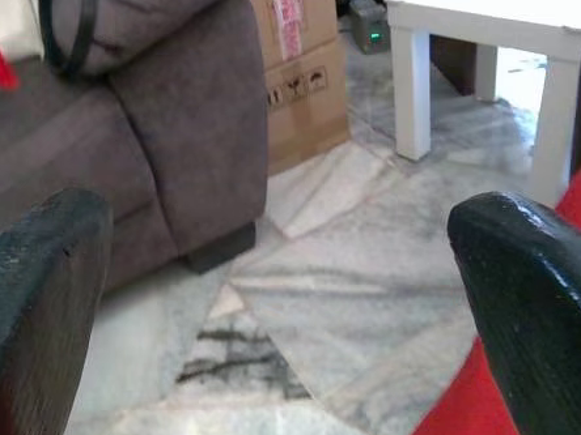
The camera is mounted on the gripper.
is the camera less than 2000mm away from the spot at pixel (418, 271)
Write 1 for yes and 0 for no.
1

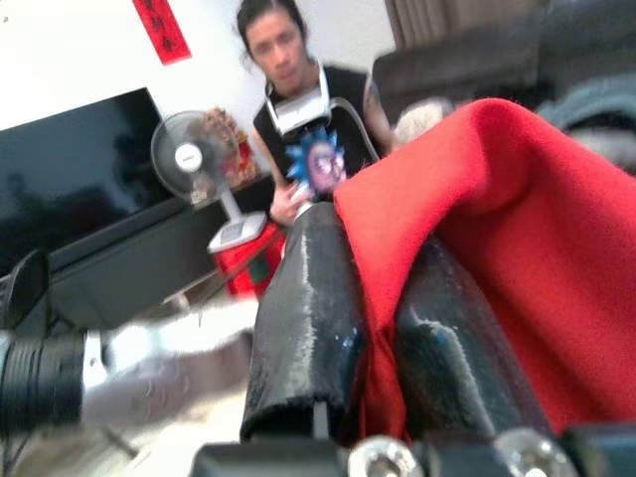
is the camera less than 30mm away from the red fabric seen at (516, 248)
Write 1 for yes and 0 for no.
0

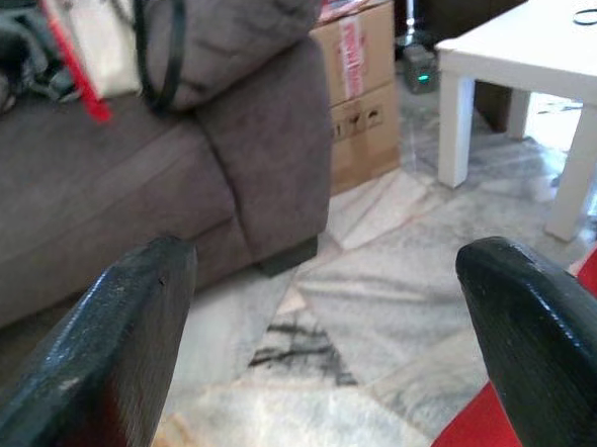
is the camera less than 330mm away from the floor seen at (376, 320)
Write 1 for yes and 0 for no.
0

